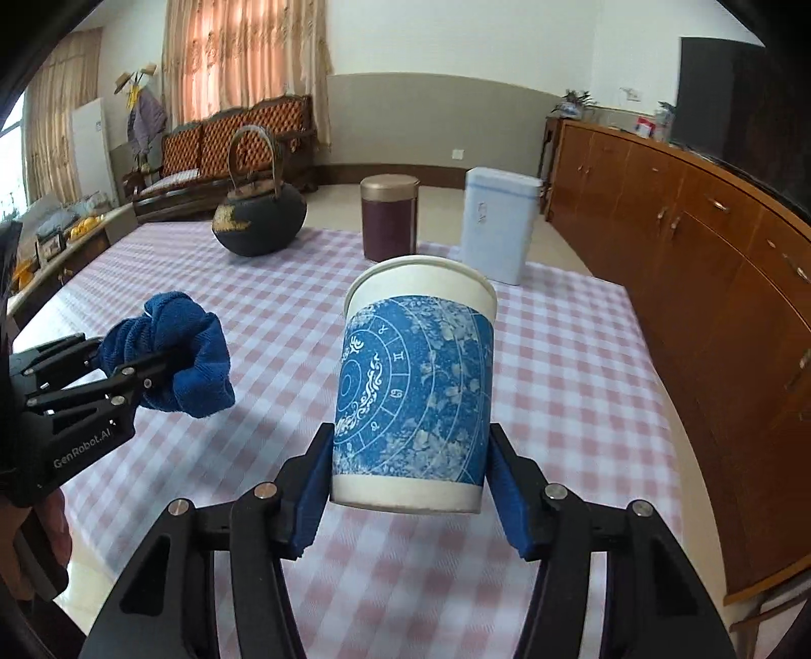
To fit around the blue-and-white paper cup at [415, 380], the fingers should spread 5.2 cm.
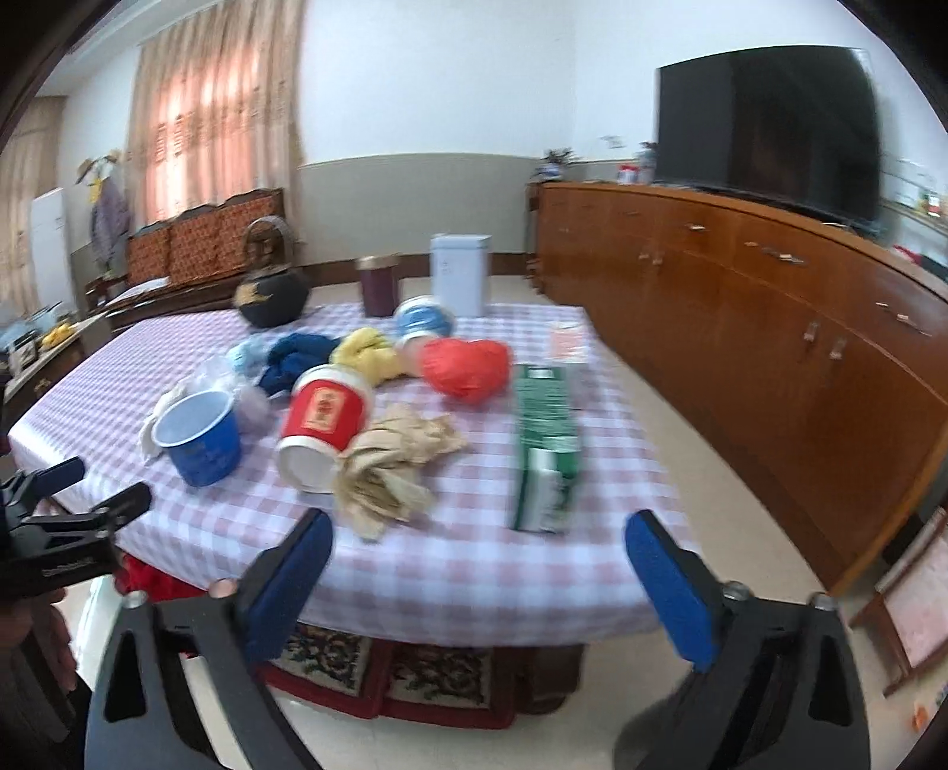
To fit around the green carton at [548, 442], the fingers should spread 3.8 cm.
